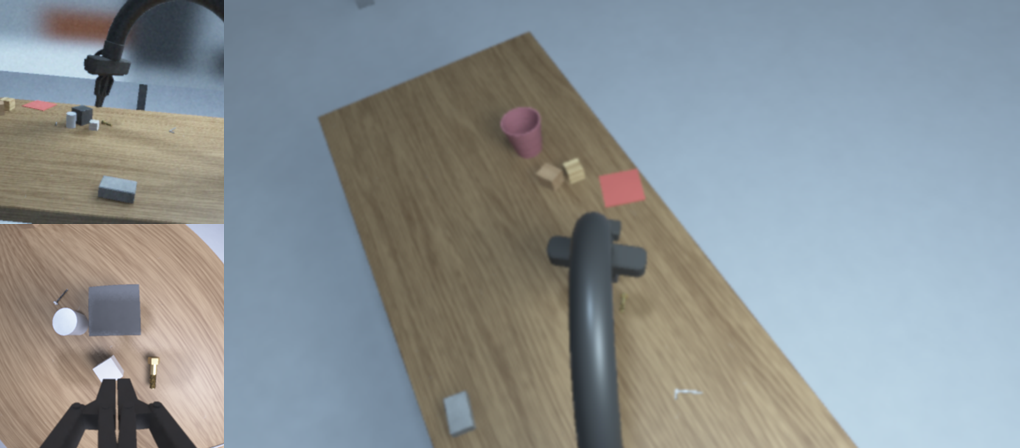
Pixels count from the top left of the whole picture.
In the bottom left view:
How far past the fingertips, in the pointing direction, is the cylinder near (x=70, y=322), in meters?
About 0.04 meters

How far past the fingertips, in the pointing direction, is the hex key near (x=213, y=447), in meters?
About 0.02 meters

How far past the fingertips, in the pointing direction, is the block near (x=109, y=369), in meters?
About 0.04 meters

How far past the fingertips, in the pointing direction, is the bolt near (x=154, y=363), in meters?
About 0.05 meters

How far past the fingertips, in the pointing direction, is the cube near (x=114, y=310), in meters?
About 0.03 meters

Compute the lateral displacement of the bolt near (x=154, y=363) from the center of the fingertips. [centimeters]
4 centimeters right

